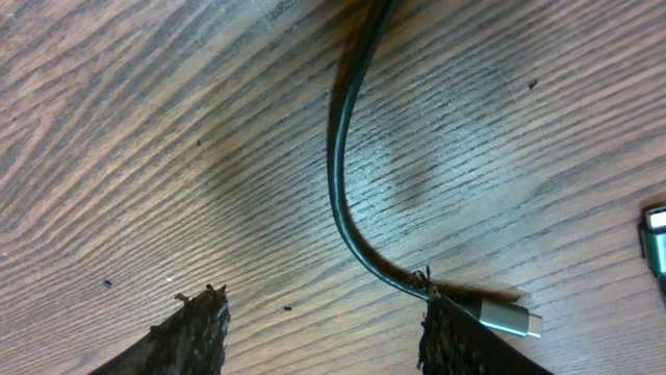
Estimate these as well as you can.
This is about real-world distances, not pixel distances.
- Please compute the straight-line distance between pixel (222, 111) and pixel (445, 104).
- Best guess: 6.0 cm.
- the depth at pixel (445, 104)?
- Around 8.9 cm.
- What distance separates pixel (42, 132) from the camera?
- Roughly 9.8 cm.
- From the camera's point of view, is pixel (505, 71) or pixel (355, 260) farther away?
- The farther one is pixel (355, 260).
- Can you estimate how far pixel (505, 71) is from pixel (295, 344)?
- My estimate is 14.5 cm.
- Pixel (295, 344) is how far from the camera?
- I'd estimate 16.3 cm.
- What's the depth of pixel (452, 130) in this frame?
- About 9.3 cm from the camera.
